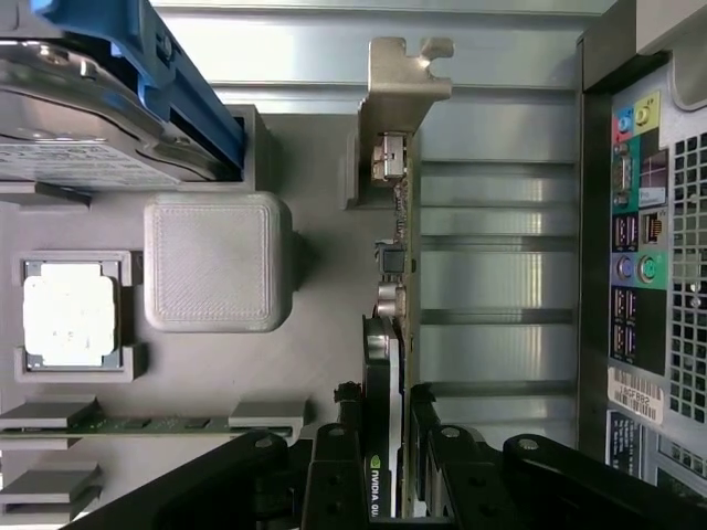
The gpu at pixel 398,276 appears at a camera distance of 0.155m.
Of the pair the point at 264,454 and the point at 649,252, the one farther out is the point at 649,252.
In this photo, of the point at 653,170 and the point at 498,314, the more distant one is the point at 498,314.
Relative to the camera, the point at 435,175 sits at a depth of 0.231m.
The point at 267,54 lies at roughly 0.227m from the camera.
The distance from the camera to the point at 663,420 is 0.182m.
